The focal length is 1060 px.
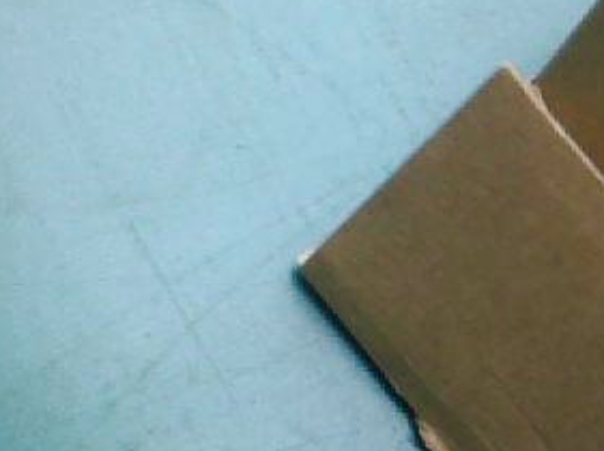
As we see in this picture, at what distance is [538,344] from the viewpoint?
255 mm

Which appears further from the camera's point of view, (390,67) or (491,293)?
(390,67)

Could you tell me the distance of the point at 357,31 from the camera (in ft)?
1.163

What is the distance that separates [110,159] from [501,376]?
0.136 metres

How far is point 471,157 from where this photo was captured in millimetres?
240

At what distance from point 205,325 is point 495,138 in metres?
0.119

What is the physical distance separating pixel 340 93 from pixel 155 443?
12.6 cm

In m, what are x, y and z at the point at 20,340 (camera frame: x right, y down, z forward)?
(-0.079, 0.033, 0.305)

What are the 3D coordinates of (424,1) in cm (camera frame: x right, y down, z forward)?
(4.2, -7.6, 36.2)

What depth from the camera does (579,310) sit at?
0.240 meters

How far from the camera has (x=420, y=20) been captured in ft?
1.180

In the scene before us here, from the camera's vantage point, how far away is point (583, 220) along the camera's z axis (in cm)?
22.7

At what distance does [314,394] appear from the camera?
0.314 m

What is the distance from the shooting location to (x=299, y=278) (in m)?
0.325

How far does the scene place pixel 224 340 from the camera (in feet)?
1.033

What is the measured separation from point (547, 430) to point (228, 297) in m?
0.104

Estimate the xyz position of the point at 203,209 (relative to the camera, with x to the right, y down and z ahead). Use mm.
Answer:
(-30, -5, 327)

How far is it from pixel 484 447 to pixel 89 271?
125 mm

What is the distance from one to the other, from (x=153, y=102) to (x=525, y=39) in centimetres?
12.8

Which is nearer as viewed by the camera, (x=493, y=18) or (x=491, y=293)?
(x=491, y=293)
